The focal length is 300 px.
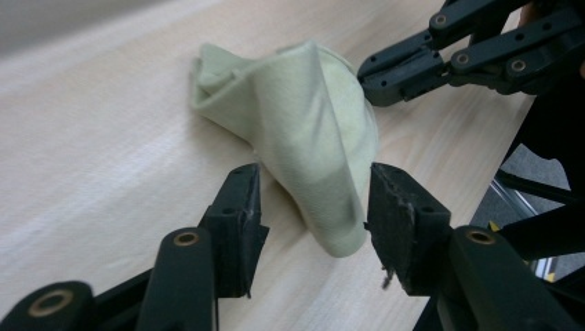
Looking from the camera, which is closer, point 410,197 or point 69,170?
point 410,197

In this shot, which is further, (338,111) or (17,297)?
(338,111)

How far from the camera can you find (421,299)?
15.5 centimetres

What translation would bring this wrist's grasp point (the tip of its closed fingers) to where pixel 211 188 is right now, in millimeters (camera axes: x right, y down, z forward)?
(-45, 2, 18)

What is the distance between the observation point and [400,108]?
19.4 centimetres

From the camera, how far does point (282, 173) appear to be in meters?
0.112

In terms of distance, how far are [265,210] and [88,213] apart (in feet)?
0.227

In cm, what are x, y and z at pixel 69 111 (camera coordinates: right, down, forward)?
(-8.9, -2.2, 11.9)

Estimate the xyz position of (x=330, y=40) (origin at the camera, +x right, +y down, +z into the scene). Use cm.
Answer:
(2.4, -7.9, 18.8)

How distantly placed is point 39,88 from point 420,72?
0.167 meters

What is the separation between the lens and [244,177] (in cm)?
9.2

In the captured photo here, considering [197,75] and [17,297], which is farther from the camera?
[197,75]

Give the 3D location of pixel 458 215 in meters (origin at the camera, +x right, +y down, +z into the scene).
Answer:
(0.103, 0.031, 0.184)

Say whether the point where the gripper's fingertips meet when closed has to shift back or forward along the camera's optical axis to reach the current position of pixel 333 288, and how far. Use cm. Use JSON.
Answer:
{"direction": "forward", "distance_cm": 2.5}

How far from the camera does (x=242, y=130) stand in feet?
0.440

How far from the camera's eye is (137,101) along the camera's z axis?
0.130 metres

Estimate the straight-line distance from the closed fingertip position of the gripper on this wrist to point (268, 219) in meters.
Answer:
0.036

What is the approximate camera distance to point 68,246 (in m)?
0.106

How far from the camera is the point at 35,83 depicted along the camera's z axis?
11.7cm

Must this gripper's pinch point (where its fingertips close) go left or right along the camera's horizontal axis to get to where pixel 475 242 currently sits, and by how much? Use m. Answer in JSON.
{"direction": "right", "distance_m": 0.028}

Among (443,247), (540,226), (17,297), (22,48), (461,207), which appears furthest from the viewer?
(540,226)

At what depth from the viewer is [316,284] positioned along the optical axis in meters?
0.136

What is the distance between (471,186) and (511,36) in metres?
0.097

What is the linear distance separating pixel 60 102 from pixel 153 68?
40 mm

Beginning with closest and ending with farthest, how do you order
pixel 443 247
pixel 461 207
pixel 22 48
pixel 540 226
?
pixel 443 247
pixel 22 48
pixel 461 207
pixel 540 226

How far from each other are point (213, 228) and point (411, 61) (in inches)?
5.26

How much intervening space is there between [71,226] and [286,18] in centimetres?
15.2
